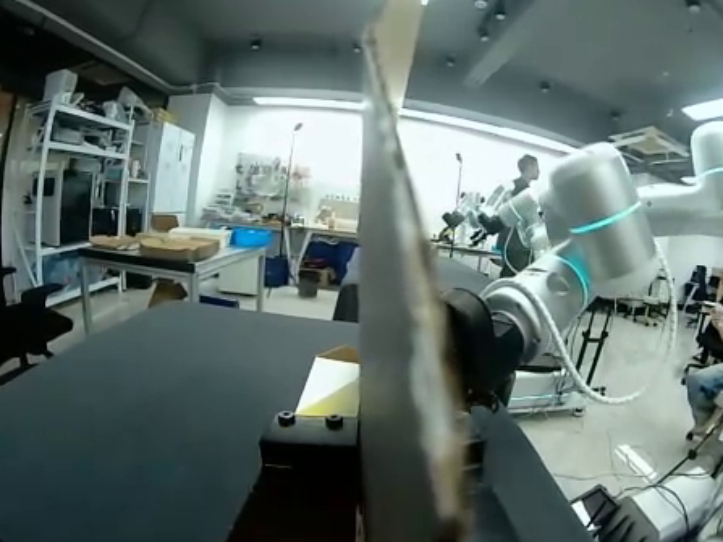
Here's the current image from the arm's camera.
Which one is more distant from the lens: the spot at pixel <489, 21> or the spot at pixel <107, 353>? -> The spot at pixel <489, 21> sits farther back.
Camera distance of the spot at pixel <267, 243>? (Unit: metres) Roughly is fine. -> Estimated at 2.1 meters.
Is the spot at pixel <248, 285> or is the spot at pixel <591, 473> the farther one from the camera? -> Probably the spot at pixel <248, 285>.
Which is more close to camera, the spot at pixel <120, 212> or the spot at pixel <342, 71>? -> The closer one is the spot at pixel <120, 212>.
